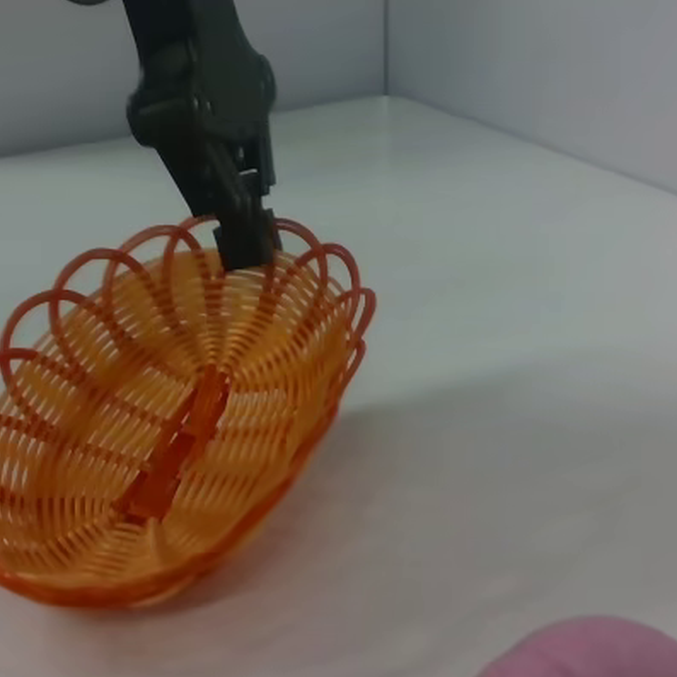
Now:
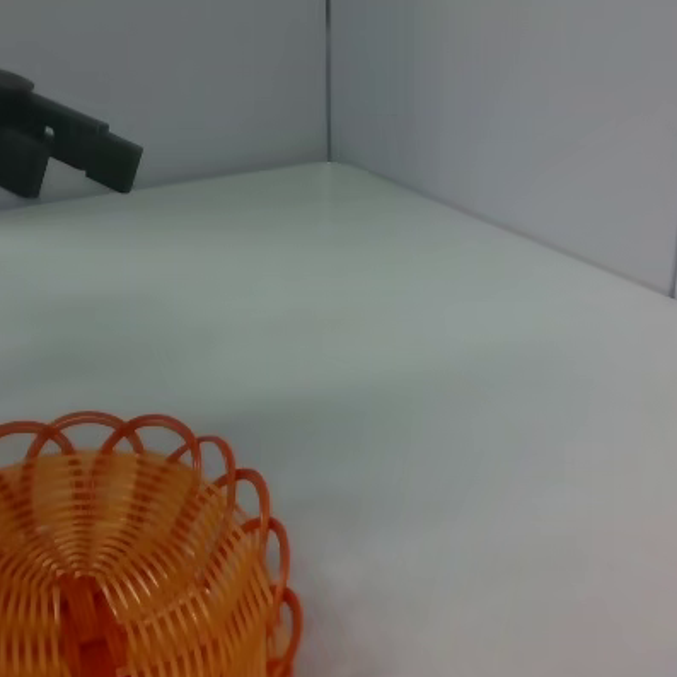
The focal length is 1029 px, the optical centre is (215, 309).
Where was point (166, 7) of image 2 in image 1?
out of view
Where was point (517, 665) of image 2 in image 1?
[597, 572]
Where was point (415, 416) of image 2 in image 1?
[482, 338]
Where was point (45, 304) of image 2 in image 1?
[102, 234]
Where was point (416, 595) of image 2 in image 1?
[491, 506]
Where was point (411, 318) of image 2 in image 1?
[475, 243]
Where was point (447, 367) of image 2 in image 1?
[514, 290]
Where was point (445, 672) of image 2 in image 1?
[523, 578]
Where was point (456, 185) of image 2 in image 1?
[517, 112]
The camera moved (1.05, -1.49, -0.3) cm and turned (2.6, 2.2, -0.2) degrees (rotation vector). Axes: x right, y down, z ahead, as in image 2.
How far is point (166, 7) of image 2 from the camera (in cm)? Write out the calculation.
In image 1: out of view, so can't triangulate
Depth by eye ≈ 81.0 cm
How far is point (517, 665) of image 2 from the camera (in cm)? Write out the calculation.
In image 1: (597, 572)
Lens distortion: small
Without the rotation = (597, 572) rotated by (-2.6, -2.2, 0.2) degrees = (556, 620)
Parallax in y = 620 - 665 = -45 px
Pixels from centre = 620 - 309 = 311 px
Depth = (focal length · move down - pixels from centre · move ahead) / parallax = (1029 · (-1.49) - 311 · (-0.3)) / (-45) = (-1533.21 - (-93.3)) / (-45) = -1439.91 / (-45) = 32.0 cm
